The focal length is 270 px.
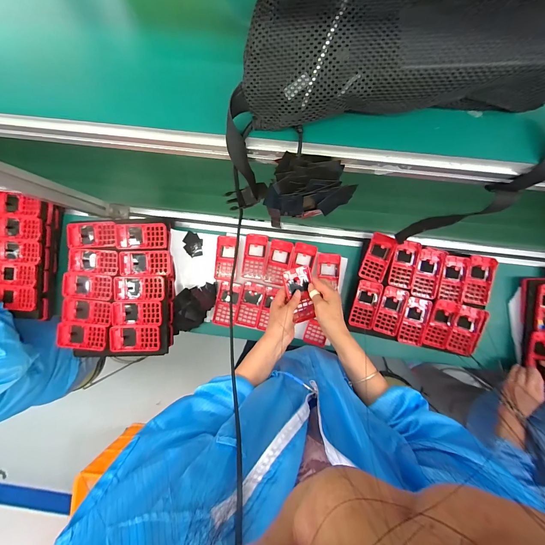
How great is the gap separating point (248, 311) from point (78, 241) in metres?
0.477

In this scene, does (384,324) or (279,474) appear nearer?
(279,474)

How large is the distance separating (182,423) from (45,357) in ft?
2.434

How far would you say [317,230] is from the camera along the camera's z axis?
781 millimetres

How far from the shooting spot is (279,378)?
518 mm

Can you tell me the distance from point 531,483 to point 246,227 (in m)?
0.883

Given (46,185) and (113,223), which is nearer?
(46,185)

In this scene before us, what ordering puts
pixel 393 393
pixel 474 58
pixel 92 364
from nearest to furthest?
pixel 474 58 < pixel 393 393 < pixel 92 364

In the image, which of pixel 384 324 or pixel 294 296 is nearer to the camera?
pixel 294 296

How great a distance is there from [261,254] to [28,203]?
2.122 feet

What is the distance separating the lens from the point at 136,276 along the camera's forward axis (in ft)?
2.296

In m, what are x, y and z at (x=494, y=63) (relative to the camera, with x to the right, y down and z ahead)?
(0.197, -0.186, 0.242)

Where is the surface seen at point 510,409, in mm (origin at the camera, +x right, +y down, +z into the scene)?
(614, 354, 701)

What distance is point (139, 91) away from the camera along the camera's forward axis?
81.9 cm

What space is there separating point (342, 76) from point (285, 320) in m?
0.413

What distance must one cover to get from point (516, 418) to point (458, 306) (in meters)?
0.305

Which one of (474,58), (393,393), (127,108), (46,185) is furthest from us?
(127,108)

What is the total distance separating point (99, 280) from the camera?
697 mm

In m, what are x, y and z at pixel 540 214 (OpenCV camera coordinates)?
(0.742, -0.161, 0.754)

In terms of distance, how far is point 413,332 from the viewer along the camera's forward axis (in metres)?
0.735

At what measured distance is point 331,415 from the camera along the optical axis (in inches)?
16.07

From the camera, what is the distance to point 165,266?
0.704 meters

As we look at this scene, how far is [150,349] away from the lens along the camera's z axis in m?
0.700
